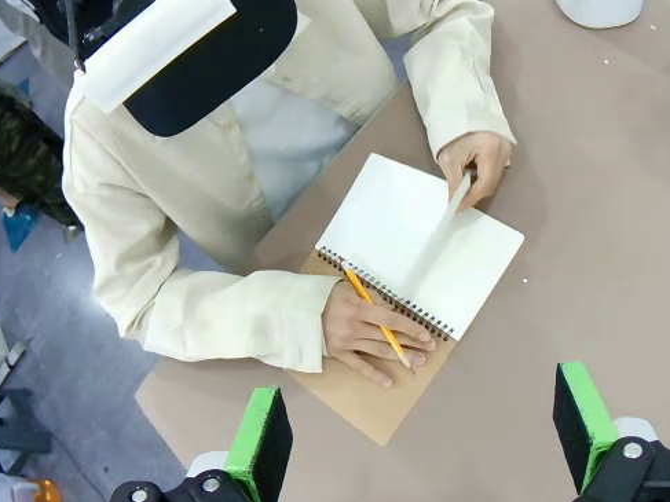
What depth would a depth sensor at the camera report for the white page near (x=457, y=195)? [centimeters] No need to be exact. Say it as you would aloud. fifty-two centimetres
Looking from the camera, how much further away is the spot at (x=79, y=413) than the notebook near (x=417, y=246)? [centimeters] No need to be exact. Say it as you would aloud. one hundred fourteen centimetres
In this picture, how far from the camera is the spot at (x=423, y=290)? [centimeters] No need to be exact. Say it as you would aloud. fifty-five centimetres
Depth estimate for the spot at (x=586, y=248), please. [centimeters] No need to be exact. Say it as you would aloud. fifty centimetres
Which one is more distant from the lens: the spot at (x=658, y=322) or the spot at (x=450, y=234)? the spot at (x=450, y=234)
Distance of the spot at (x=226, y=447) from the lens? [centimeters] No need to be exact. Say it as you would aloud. fifty-seven centimetres
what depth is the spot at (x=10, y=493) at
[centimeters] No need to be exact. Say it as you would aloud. one hundred forty-three centimetres
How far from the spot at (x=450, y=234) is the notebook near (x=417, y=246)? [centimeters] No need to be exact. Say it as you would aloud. four centimetres
